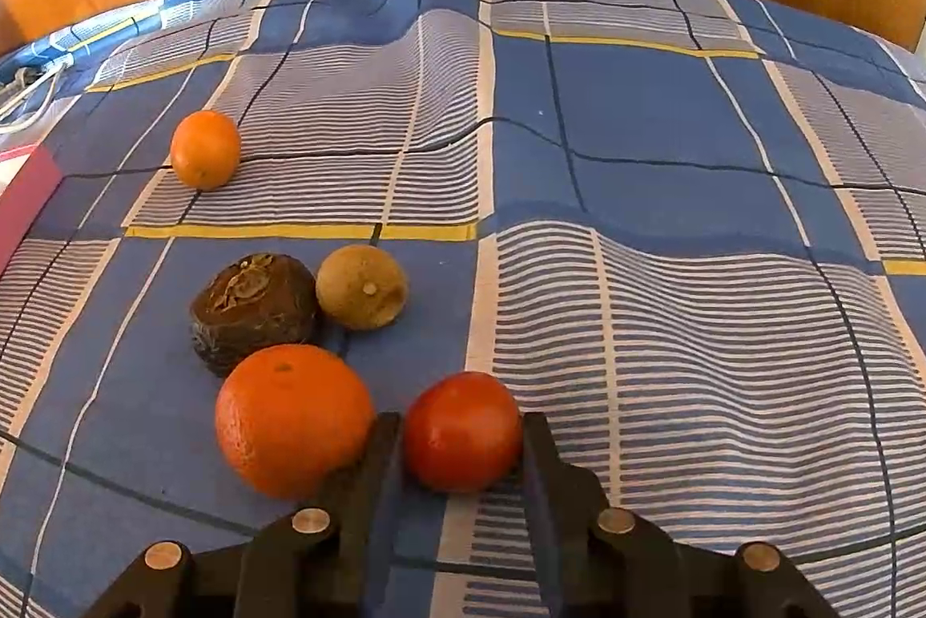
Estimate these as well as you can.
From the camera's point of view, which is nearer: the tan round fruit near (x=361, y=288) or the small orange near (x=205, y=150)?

tan round fruit

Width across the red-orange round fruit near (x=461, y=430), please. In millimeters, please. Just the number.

27

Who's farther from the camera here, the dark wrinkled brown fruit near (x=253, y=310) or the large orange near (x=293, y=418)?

dark wrinkled brown fruit

